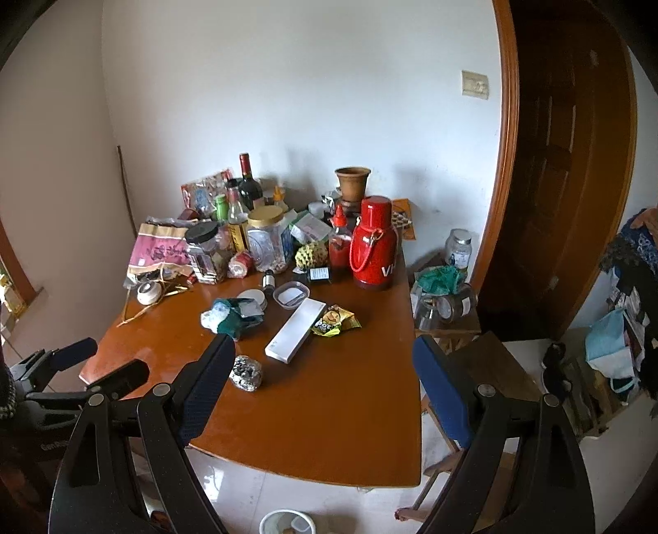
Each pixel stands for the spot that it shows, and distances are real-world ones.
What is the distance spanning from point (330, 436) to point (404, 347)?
0.204 metres

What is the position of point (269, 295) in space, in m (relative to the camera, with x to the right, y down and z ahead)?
(-0.118, 0.055, 0.561)

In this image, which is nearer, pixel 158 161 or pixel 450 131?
pixel 450 131

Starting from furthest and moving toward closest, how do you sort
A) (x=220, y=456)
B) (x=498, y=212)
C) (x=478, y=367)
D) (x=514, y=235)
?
(x=514, y=235) → (x=498, y=212) → (x=478, y=367) → (x=220, y=456)

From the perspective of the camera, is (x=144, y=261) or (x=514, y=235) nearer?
(x=144, y=261)

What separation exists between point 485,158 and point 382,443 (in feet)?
2.621

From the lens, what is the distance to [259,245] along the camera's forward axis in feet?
1.947

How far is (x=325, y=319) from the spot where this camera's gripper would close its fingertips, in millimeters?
349

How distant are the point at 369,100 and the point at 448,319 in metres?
0.712

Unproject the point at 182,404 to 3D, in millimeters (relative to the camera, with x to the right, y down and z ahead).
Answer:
(-46, 44, 65)

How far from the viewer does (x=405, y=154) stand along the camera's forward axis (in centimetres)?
66.6

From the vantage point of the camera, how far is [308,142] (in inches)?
27.27

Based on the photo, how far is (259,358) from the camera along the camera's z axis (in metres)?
0.427

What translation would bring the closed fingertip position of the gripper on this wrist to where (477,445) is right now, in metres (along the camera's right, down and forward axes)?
(0.042, 0.012, -0.082)

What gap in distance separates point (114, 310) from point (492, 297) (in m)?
2.151

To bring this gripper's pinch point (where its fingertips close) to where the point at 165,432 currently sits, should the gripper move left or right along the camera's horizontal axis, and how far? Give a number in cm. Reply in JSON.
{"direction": "left", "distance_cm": 4.6}

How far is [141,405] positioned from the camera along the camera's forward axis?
5.8cm

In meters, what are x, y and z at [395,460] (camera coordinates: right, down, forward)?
(0.100, 0.257, 0.260)

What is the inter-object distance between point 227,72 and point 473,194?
0.884 metres

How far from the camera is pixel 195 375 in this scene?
7.9 cm

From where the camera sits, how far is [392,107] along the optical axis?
583 millimetres

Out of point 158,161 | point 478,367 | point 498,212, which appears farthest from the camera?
point 158,161

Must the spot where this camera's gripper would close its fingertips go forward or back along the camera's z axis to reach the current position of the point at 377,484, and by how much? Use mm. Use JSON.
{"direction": "forward", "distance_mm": 106}

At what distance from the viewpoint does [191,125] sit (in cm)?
68.0

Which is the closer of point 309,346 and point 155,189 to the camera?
point 309,346

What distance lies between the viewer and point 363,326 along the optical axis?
471 mm

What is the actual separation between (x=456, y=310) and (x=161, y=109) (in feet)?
4.085
